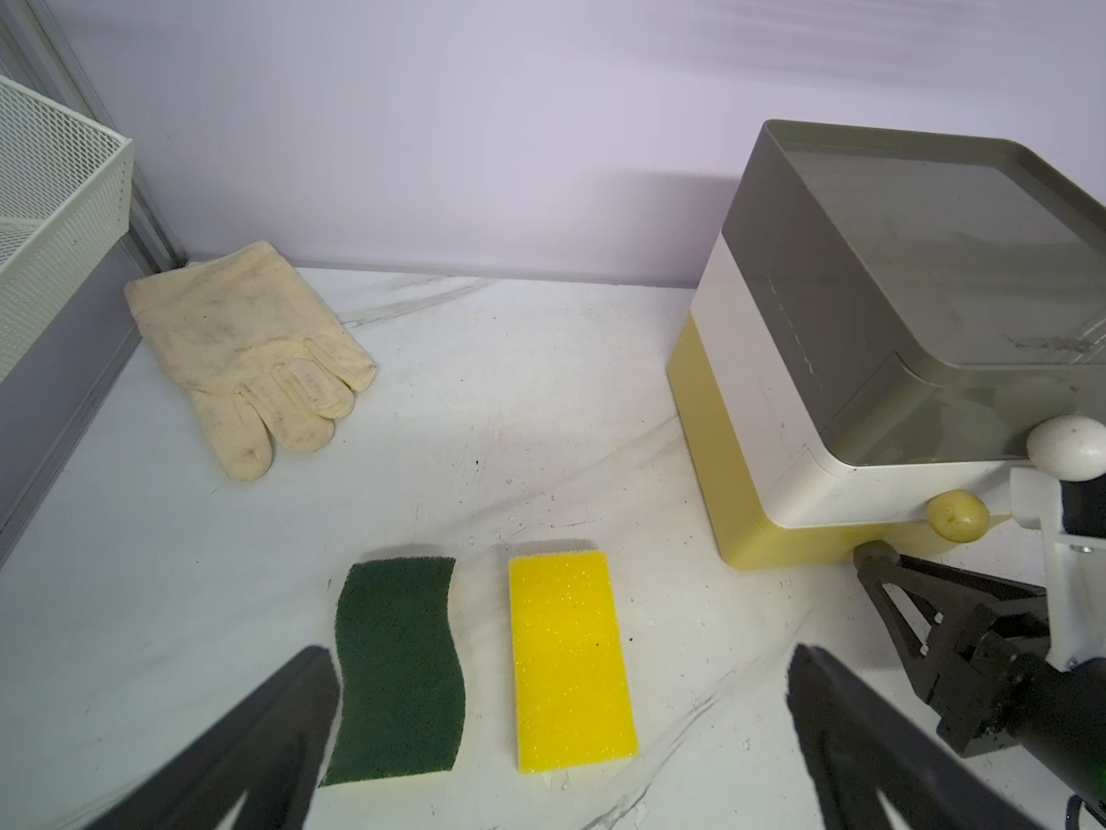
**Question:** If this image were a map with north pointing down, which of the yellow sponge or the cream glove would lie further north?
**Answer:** the yellow sponge

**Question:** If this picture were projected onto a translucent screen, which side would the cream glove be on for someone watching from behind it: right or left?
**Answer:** right

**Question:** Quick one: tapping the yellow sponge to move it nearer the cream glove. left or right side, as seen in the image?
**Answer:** right

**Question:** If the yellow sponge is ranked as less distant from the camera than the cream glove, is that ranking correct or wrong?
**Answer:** correct

